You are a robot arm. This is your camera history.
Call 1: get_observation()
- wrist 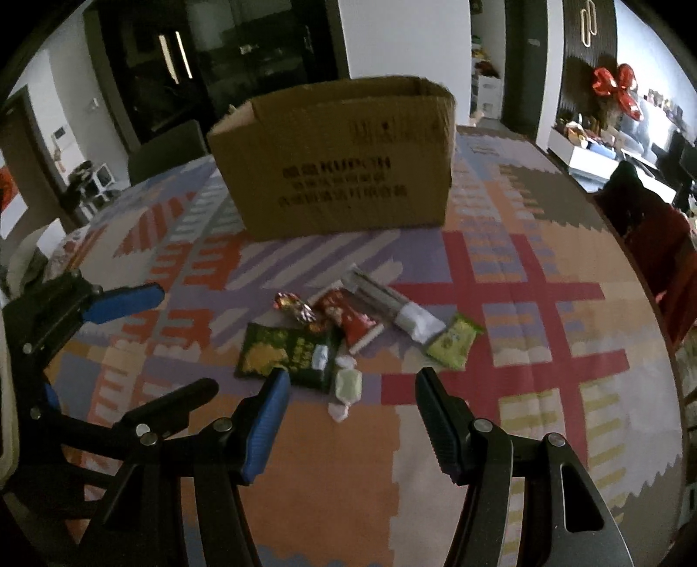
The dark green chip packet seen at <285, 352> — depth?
Around 211 millimeters
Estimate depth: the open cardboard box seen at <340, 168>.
Around 231 millimeters
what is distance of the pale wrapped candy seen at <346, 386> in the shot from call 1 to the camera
Around 192 millimeters
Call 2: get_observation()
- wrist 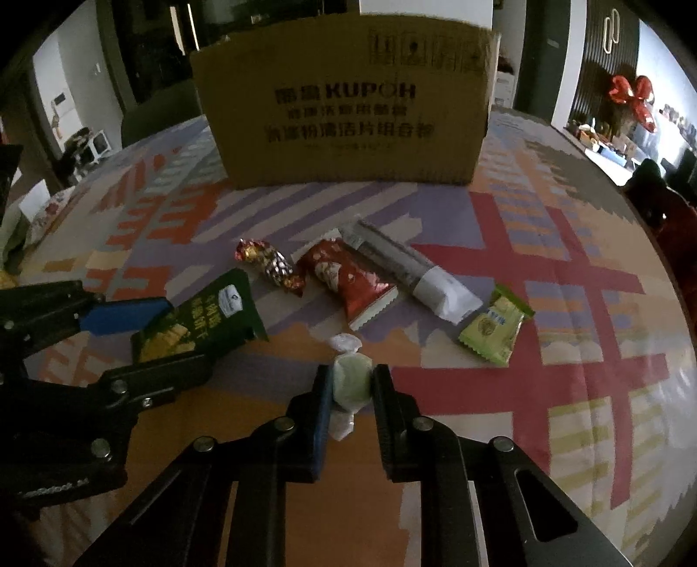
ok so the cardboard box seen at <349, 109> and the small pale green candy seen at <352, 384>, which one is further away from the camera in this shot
The cardboard box
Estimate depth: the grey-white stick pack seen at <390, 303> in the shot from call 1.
Around 223 millimeters
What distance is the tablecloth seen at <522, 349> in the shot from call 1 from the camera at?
Around 196 millimeters
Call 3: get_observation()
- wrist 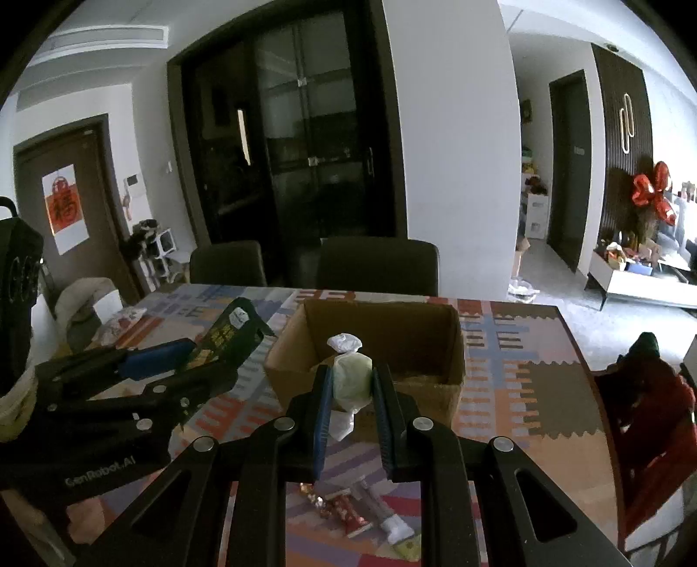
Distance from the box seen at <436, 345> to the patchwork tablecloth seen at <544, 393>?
Around 230 millimeters
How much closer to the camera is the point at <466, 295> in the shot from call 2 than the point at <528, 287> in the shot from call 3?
1359 millimeters
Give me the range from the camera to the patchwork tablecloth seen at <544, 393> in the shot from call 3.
Around 362 millimeters
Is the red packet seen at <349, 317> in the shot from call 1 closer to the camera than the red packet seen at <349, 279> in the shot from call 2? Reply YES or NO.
NO
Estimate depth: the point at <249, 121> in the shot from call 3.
Around 1337 millimeters
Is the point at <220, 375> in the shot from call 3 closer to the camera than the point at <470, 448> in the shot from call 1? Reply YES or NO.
NO
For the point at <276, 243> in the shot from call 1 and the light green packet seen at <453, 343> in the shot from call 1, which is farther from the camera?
The point at <276, 243> in the shot from call 1
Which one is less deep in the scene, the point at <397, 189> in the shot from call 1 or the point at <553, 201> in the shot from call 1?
The point at <397, 189> in the shot from call 1
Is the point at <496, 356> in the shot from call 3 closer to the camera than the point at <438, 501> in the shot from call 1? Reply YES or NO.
NO
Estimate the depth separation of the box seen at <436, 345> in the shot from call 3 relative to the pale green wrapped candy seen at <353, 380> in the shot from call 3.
Around 279 millimeters
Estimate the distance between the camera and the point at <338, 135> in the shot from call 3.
Around 1275 millimeters
